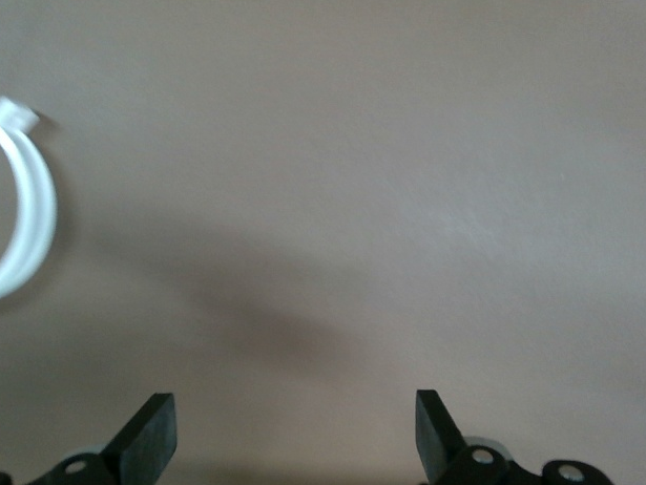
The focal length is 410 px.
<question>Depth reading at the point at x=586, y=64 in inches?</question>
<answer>Around 12.0 inches.</answer>
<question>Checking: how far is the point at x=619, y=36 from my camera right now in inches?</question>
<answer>Around 11.9 inches.</answer>
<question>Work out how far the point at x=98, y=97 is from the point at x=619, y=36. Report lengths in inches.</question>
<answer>Around 15.6 inches.</answer>
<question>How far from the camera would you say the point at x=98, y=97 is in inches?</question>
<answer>Around 12.2 inches.</answer>
